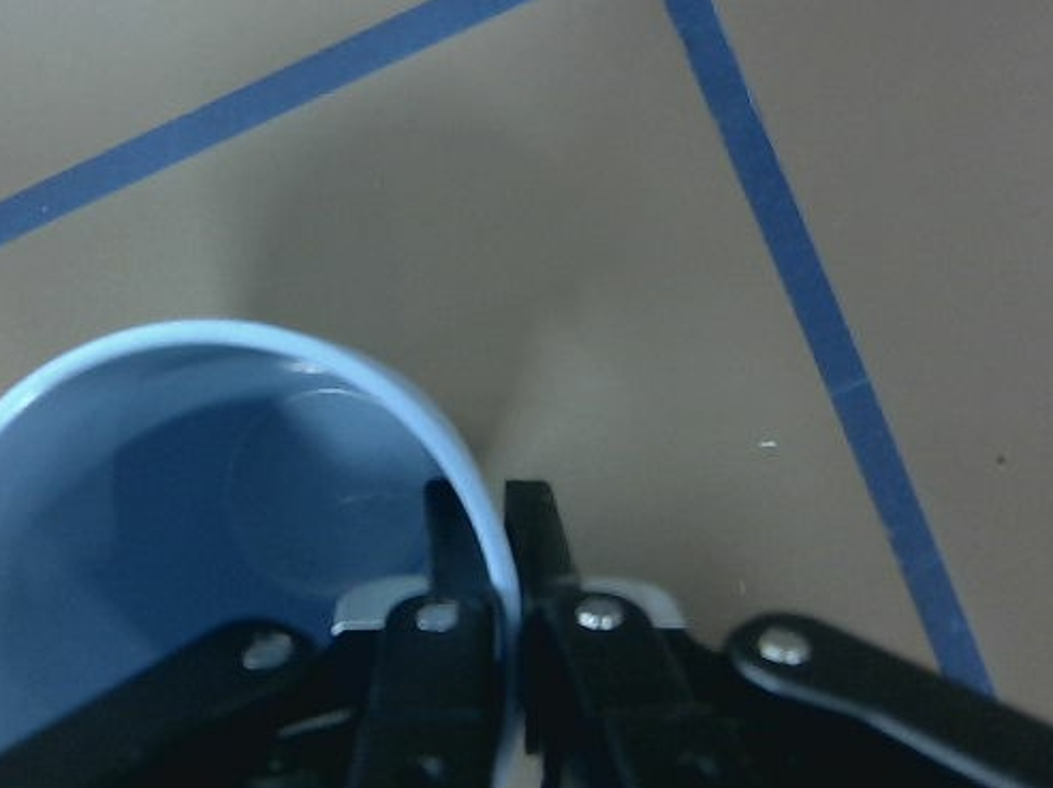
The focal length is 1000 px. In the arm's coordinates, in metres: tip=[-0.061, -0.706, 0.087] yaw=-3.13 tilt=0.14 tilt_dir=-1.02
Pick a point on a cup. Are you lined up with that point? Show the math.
Cup: at (178, 479)
Going straight down, the gripper lands at: (493, 546)
Error right in the picture ≈ -0.064 m
Error up in the picture ≈ 0.001 m
Picture right, in the arm's axes = (cos(yaw), sin(yaw)) = (cos(-3.13), sin(-3.13)) = (-1.000, -0.012)
Picture up, in the arm's axes = (-sin(yaw), cos(yaw)) = (0.012, -1.000)
Move = error right * picture right + error up * picture up = -0.064 * (-1.000, -0.012) + 0.001 * (0.012, -1.000) = (0.064, 0.000) m
Goal = tip + move = (-0.061, -0.706) + (0.064, 0.000) = (0.003, -0.706) m
Distance to move = sqrt(0.064^2 + 0.000^2) = 0.064 m
Lined up (within 0.02 m)? 0.064 >= 0.02, so no
